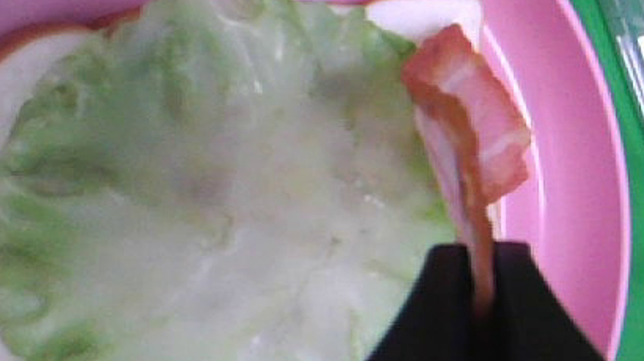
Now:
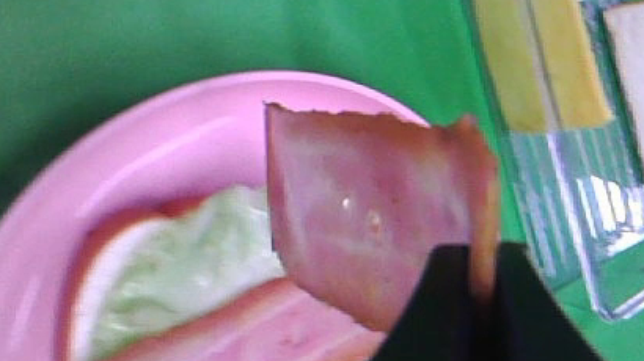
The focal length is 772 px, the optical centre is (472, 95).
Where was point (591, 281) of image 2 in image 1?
out of view
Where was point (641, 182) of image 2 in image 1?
out of view
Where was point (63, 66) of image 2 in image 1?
out of view
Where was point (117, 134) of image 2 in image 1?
out of view
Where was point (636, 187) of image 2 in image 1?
out of view
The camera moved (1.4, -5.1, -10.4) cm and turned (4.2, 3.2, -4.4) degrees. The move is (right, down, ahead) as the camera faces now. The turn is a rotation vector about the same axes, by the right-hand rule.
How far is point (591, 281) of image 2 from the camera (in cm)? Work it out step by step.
Match in image 1: out of view, so can't triangulate
Depth ≈ 35.9 cm
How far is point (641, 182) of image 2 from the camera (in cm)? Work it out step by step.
Match in image 1: out of view, so can't triangulate
Depth ≈ 45.3 cm
